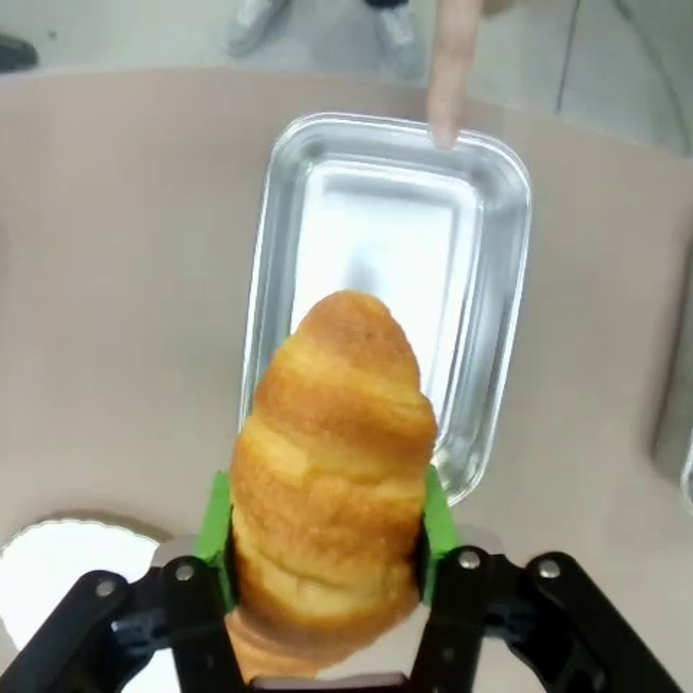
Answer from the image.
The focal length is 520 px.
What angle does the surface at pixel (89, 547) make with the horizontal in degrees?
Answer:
11
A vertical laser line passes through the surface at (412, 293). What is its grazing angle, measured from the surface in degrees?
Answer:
89
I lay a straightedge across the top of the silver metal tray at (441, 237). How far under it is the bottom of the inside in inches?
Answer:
2.2
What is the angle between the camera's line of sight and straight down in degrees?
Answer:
10
